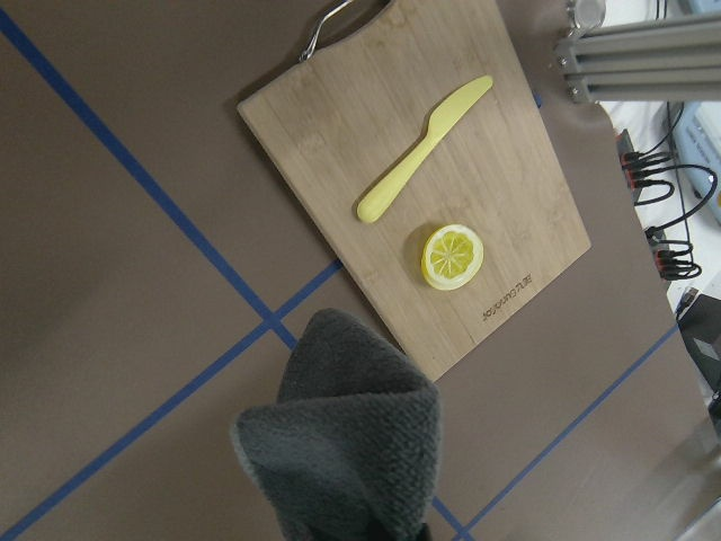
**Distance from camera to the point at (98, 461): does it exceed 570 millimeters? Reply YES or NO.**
NO

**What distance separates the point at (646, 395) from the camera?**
726 millimeters

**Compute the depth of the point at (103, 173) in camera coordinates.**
380 millimeters

